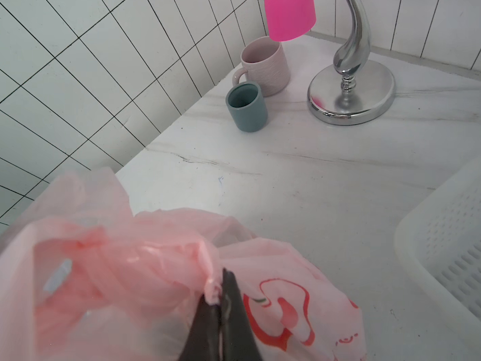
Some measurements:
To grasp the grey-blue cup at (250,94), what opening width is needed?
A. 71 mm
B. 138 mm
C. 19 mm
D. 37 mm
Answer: A
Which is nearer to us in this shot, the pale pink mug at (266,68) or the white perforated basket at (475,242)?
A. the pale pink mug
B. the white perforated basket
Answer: B
